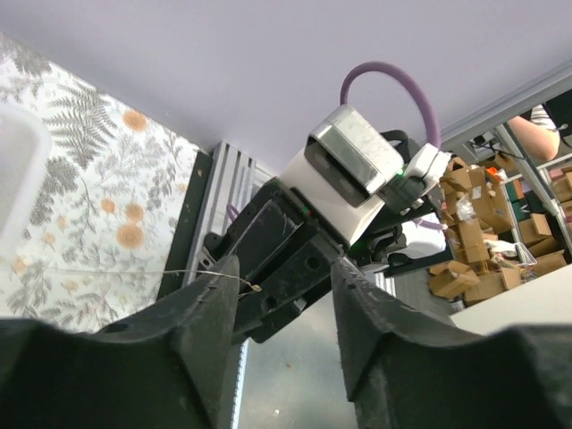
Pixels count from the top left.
Depth-wise, the spot at pixel (190, 310) or the spot at pixel (294, 252): which comes first?
the spot at pixel (190, 310)
Which has the larger distance to the camera, the spot at pixel (492, 251) or the spot at pixel (162, 54)?
the spot at pixel (492, 251)
Estimate depth: the spot at pixel (534, 257).
roughly 3139 mm
Give the depth of the spot at pixel (323, 270) relative to the camera.
roughly 185 mm
Could you tell me how far apart the spot at pixel (190, 310) and the spot at pixel (162, 54) really are?
roughly 595 mm
